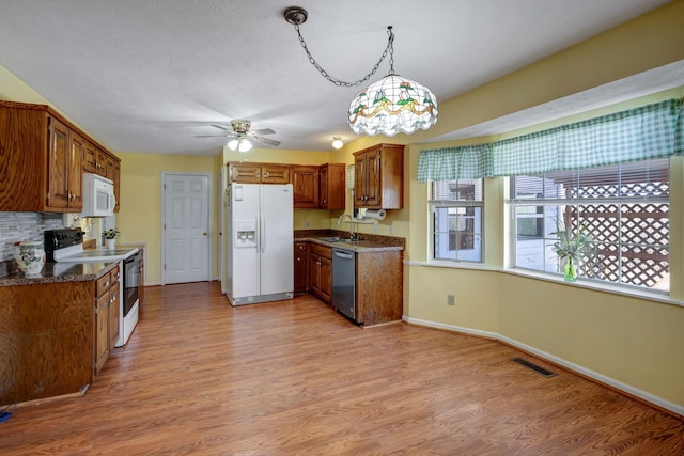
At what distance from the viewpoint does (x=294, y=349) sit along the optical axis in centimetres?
337

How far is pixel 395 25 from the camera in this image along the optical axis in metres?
2.08

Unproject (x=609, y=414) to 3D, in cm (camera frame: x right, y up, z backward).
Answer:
(176, -123, -229)

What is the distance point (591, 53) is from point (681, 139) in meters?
0.77

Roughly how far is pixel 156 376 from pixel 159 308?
221 cm

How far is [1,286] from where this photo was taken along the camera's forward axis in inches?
91.4

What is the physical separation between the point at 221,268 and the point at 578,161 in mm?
5098

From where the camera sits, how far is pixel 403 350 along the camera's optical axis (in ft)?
10.9

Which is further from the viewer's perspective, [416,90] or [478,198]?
[478,198]

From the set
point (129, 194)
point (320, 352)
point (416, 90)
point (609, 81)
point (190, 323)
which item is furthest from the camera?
point (129, 194)

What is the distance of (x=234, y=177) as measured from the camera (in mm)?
5105

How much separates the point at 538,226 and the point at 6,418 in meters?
4.37

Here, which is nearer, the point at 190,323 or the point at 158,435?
the point at 158,435

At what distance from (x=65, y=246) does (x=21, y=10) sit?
2.29m

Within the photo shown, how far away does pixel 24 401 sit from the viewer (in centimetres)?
239

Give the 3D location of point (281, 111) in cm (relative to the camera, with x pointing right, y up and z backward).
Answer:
(-65, 126, -378)

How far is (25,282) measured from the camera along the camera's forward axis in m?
2.37

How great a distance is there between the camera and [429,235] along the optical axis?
403 cm

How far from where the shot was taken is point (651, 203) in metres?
2.53

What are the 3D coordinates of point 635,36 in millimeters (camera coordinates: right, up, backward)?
(1719, 1121, -2041)

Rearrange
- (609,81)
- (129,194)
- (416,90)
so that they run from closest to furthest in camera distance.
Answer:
(416,90) < (609,81) < (129,194)

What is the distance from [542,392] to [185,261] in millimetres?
5841

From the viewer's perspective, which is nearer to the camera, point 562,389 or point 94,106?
point 562,389
